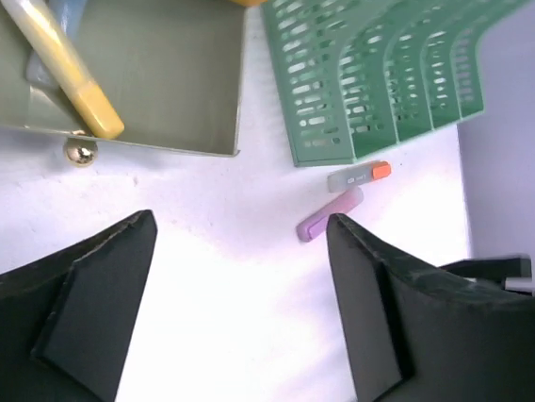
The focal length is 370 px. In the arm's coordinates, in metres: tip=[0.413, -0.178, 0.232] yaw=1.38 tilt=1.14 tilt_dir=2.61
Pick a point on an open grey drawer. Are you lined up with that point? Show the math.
Open grey drawer: pixel (166, 62)
Going straight down, the gripper lands at: (106, 226)
Gap right in the picture ≈ 0.035 m
Gap up in the picture ≈ 0.145 m
Picture right, in the arm's axes = (cos(yaw), sin(yaw)) = (cos(1.38), sin(1.38)) = (0.190, 0.982)
Picture up, in the arm's axes = (-sin(yaw), cos(yaw)) = (-0.982, 0.190)
Move = gap right * picture right + gap up * picture up = 0.035 * (0.190, 0.982) + 0.145 * (-0.982, 0.190) = (-0.136, 0.062) m
Goal = tip + move = (0.413, -0.178) + (-0.136, 0.062) = (0.277, -0.116) m
Length of the move = sqrt((-0.136)^2 + 0.062^2) = 0.149 m
Lined up (within 0.02 m)? 0.149 >= 0.02, so no
